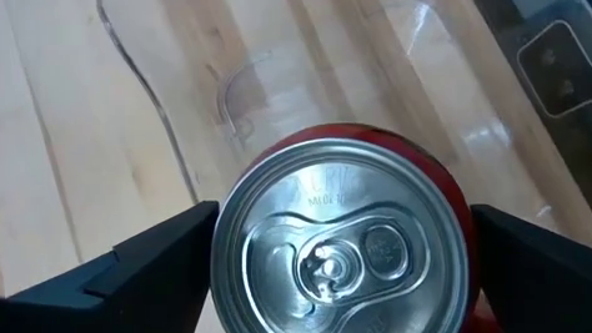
**Point to the red soda can, then give the depth in mm.**
column 341, row 262, 84 mm

**please estimate depth for the spot at pixel column 232, row 294**
89 mm

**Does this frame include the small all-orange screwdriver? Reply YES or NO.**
NO

**Please report the distance between the lens and the spot at pixel column 0, row 283.**
232 mm

